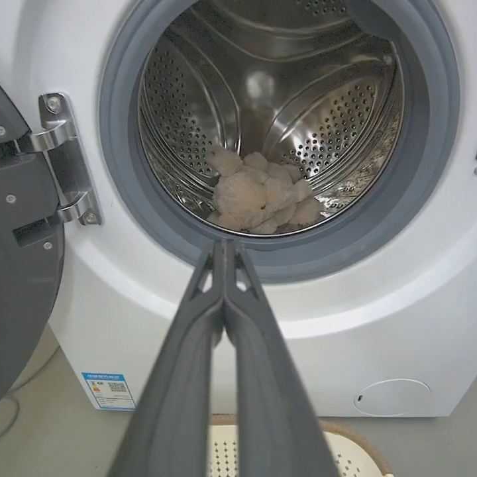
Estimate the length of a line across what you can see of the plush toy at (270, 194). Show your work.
Physical size ≈ 19.4 cm
Opposite edges: (215, 188), (315, 199)
Size in the image = √((315 - 215)² + (199 - 188)²) = 101 px
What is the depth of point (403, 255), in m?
0.376
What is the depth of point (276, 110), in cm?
61.5
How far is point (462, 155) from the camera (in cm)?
30.8
